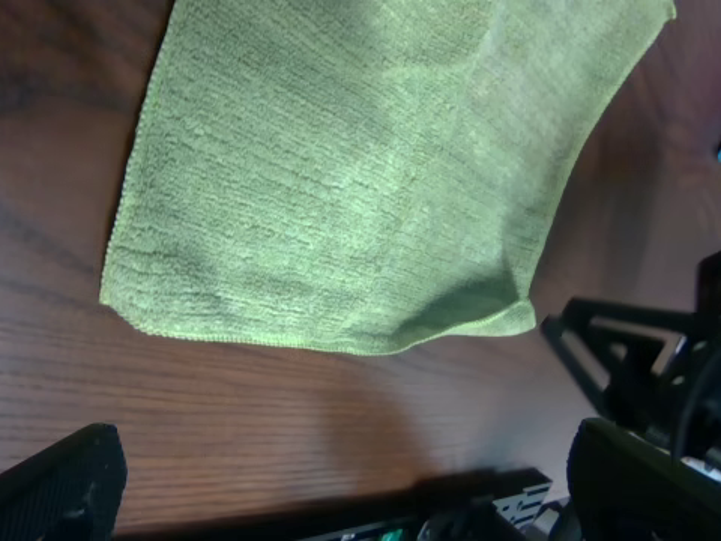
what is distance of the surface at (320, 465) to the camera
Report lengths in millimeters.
319 mm.
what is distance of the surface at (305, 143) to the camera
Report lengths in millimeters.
221 mm.
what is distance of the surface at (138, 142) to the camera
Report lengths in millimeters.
175 mm.
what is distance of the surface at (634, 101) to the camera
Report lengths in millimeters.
430 mm.
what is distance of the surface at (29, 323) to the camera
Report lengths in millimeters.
172 mm.
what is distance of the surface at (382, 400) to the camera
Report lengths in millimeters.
339 mm.
